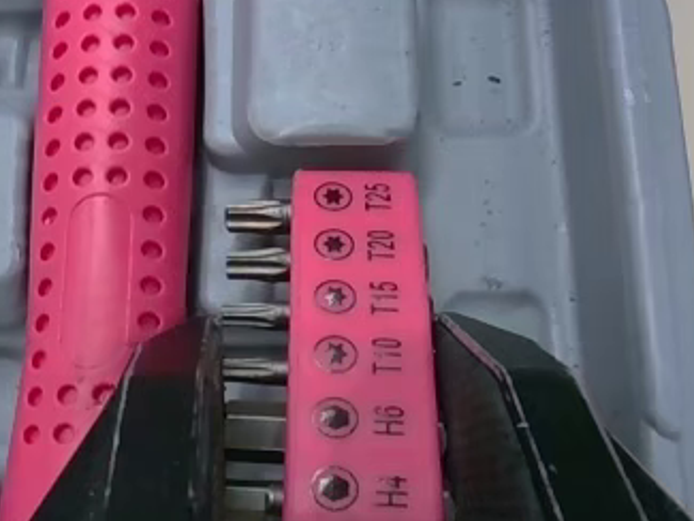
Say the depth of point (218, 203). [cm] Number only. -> 11.4
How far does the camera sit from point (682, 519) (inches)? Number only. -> 2.5
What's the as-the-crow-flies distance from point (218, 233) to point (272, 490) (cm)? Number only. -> 3.7
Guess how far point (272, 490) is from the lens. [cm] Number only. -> 9.4
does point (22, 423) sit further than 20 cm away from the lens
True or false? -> False
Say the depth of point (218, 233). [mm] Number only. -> 114
